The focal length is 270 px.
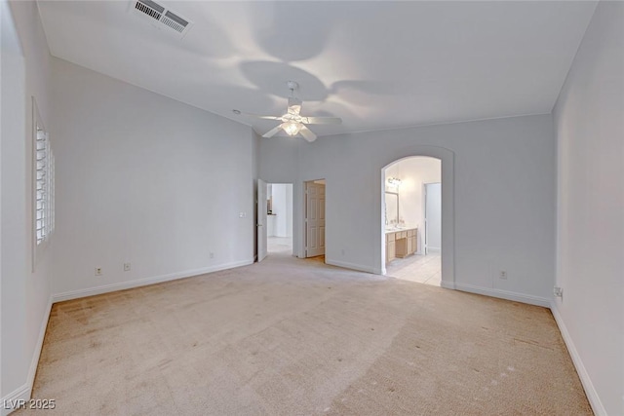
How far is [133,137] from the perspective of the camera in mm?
4027

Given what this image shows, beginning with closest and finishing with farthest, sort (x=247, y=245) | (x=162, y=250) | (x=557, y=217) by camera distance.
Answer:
(x=557, y=217)
(x=162, y=250)
(x=247, y=245)

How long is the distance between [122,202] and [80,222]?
1.79 ft

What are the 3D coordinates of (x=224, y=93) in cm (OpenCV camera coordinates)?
(-125, -164, 388)

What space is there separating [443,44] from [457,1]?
0.52 meters

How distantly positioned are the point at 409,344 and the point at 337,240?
336cm

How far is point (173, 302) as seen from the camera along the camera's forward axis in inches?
138

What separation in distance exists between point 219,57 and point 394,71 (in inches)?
73.9

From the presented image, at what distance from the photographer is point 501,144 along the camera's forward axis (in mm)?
3947

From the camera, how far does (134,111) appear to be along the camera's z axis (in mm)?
4004

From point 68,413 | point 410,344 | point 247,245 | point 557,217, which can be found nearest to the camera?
point 68,413

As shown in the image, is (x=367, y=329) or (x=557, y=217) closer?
(x=367, y=329)

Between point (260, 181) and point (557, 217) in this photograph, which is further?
point (260, 181)

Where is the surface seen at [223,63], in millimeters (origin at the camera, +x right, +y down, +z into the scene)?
(-974, -1592, 2998)

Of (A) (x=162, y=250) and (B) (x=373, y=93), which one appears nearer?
(B) (x=373, y=93)

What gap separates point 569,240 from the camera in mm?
2617

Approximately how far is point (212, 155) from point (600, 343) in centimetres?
528

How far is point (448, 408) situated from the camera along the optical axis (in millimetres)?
1738

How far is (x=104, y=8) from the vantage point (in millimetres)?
2312

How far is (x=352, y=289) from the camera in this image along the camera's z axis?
417 centimetres

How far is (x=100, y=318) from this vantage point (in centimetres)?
301

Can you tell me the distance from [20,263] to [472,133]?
521cm

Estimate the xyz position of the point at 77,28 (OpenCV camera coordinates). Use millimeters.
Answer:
(-2306, -1764, 2672)
